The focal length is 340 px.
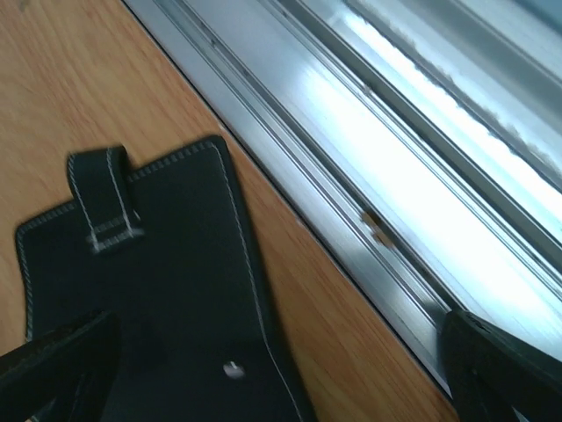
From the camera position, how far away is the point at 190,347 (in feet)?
0.394

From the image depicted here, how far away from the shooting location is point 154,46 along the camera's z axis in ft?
0.478

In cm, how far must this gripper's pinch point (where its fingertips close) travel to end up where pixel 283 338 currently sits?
2.3

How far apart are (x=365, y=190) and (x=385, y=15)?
5.9cm

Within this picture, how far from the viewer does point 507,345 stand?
73 mm

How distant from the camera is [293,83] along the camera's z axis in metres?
0.123

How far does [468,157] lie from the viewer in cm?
10.3

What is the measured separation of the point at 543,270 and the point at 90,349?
119 millimetres

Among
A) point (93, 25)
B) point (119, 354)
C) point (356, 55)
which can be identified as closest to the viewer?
point (119, 354)

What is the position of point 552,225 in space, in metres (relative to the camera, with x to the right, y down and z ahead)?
(0.076, 0.005, 0.094)

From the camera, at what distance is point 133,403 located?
0.125 meters

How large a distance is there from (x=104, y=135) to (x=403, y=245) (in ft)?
0.430

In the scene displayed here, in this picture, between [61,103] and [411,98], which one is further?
[61,103]

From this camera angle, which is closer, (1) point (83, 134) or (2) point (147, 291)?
(2) point (147, 291)

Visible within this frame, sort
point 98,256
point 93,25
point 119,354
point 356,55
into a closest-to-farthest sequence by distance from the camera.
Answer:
point 119,354 < point 356,55 < point 98,256 < point 93,25

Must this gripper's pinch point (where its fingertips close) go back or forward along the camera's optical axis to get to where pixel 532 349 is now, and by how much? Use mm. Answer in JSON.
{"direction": "back", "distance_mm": 21}

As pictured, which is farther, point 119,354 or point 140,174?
point 140,174

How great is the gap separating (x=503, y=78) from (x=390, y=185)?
4.4 cm

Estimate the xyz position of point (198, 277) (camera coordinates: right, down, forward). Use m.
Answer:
(-0.029, 0.025, 0.123)

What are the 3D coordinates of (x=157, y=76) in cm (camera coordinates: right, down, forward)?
(-5.1, -5.6, 14.4)

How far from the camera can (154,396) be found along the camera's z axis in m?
0.123

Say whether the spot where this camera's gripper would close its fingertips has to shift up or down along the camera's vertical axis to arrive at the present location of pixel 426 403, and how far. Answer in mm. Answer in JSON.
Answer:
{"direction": "down", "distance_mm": 24}

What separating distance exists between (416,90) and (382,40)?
0.021 meters

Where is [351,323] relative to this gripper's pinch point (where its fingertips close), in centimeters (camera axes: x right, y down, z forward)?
(2.3, 0.3, 1.4)

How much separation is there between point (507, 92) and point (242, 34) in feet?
0.306

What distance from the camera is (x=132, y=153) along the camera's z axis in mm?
144

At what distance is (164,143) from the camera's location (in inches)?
5.49
